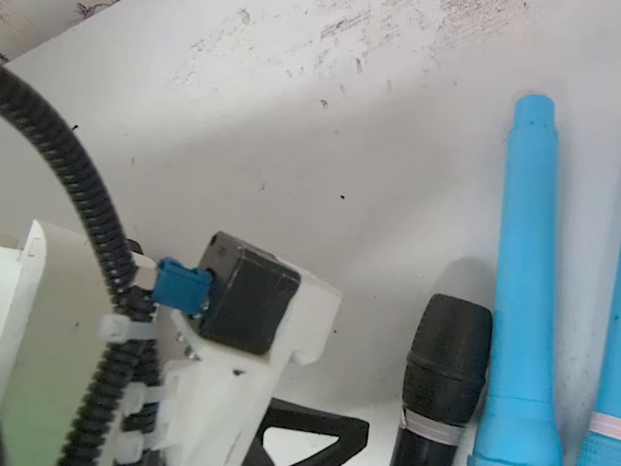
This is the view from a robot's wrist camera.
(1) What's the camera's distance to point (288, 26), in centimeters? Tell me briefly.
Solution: The z-distance from the camera to point (288, 26) is 43.5 cm.
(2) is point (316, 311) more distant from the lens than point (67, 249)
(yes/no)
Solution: No
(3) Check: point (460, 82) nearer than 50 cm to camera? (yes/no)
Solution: Yes
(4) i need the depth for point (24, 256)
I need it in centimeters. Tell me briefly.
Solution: Point (24, 256) has a depth from the camera of 26.8 cm.
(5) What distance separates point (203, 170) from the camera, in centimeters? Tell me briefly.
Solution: Point (203, 170) lies at roughly 43.1 cm from the camera.
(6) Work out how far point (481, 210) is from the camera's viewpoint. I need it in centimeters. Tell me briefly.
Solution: Point (481, 210) appears at a camera distance of 31.1 cm.
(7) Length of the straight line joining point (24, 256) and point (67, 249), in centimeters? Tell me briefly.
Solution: Between point (24, 256) and point (67, 249), the distance is 1.8 cm.
